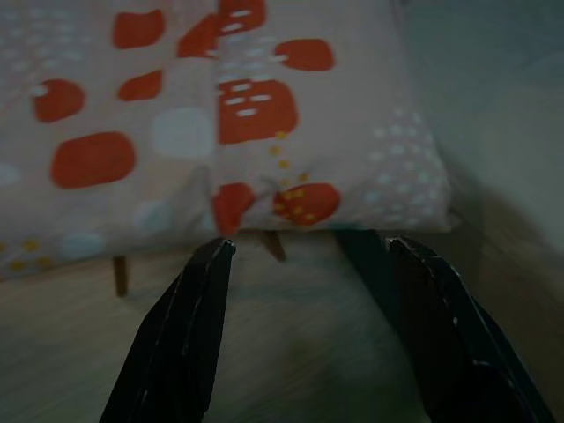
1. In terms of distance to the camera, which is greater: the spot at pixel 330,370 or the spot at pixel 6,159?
spot at pixel 330,370
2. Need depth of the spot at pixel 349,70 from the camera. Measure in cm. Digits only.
35.7
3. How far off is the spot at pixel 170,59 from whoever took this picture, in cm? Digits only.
32.0
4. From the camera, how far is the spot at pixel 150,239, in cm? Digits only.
32.8
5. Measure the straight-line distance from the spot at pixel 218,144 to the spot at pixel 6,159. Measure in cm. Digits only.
17.6
